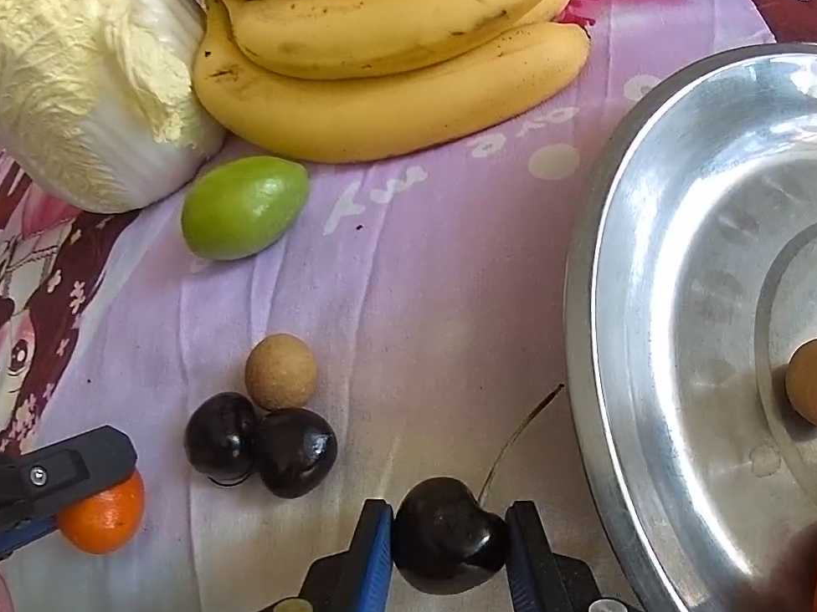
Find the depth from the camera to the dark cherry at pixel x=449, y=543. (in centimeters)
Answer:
11 cm from the camera.
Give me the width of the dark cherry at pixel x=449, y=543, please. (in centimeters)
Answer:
It's about 3 cm across.
